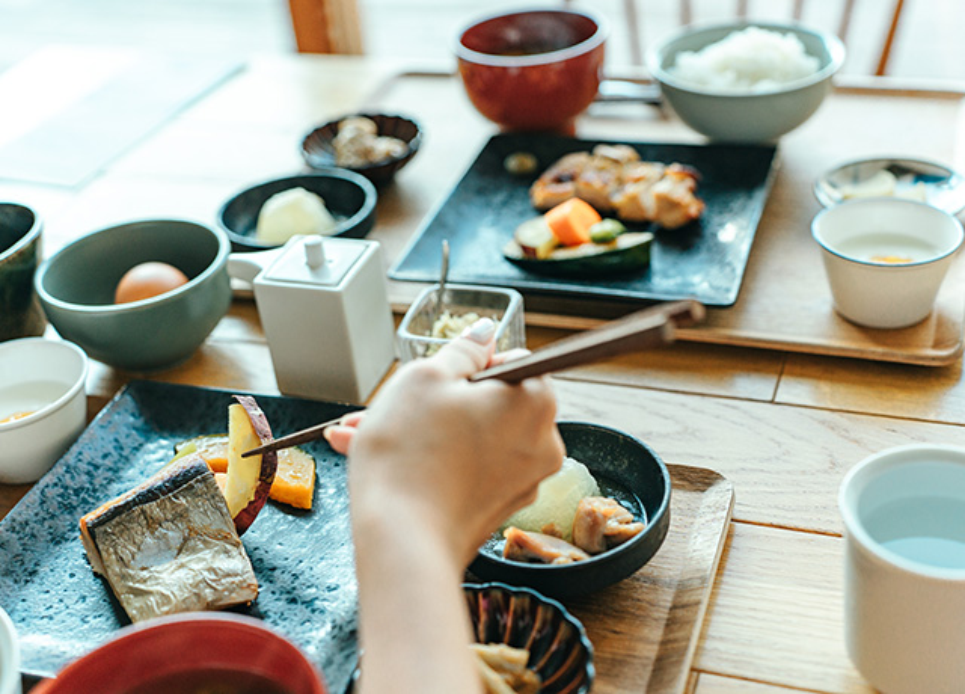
(1) Looking at the picture, what's the actual width of the green-gray bowl at pixel (143, 319)?
Solution: approximately 11.0 cm
(2) Looking at the picture, what's the actual width of the grilled fish fillet at pixel (171, 545)?
Solution: approximately 8.4 cm
(3) Range to the small white bowl at pixel (750, 103)?
Solution: approximately 103.3 cm
